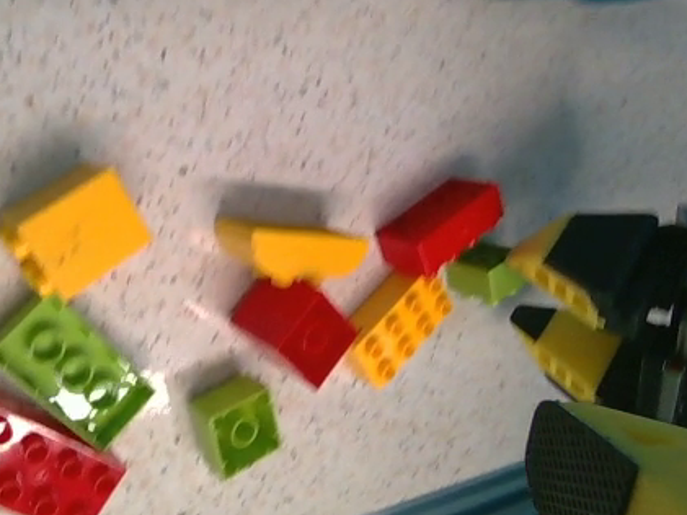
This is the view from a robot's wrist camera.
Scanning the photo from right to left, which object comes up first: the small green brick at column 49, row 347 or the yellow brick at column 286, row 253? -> The yellow brick
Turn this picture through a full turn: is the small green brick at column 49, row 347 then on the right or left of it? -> Left
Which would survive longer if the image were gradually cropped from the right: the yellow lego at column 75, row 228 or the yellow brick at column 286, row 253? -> The yellow lego
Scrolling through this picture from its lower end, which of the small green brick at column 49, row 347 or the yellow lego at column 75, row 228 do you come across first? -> The small green brick
